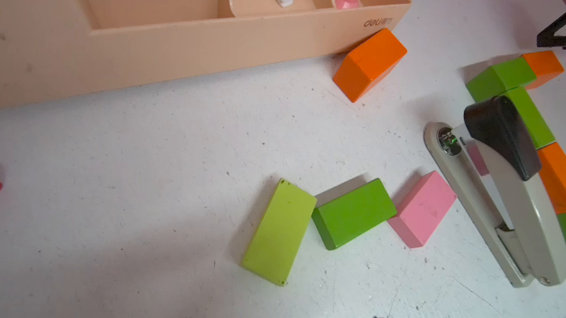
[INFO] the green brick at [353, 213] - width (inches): 1
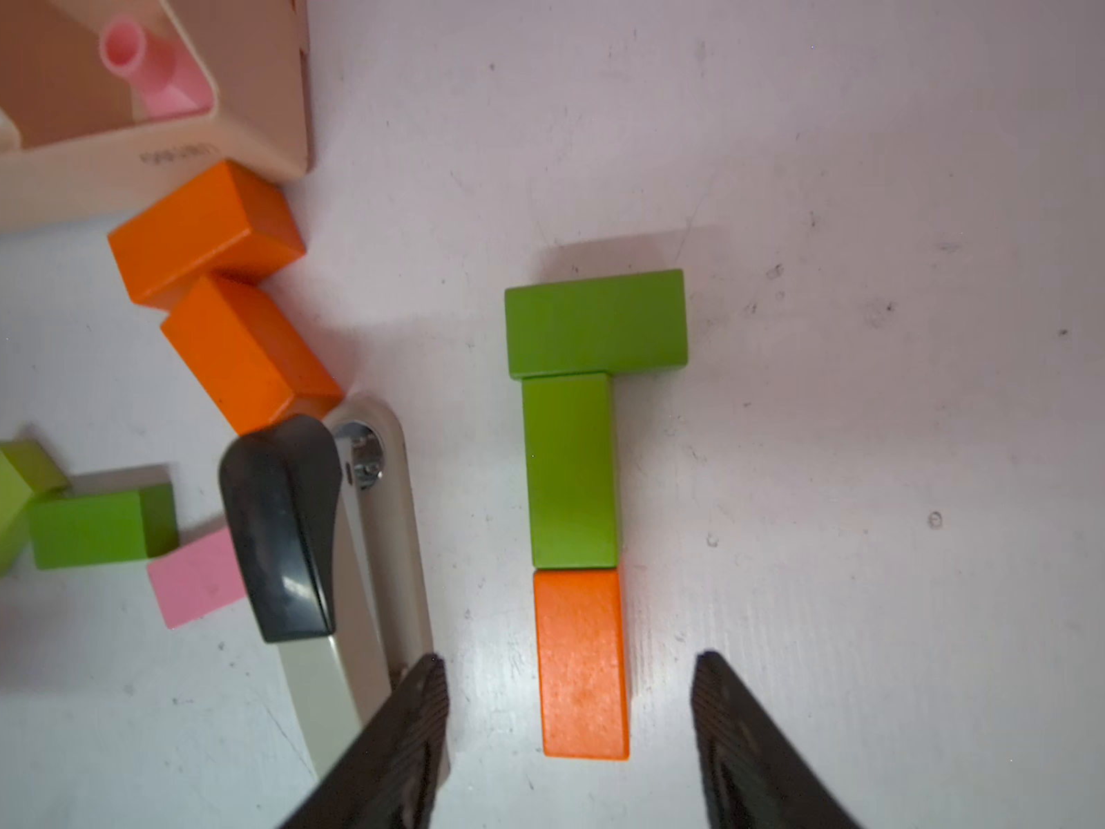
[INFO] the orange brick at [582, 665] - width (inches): 1
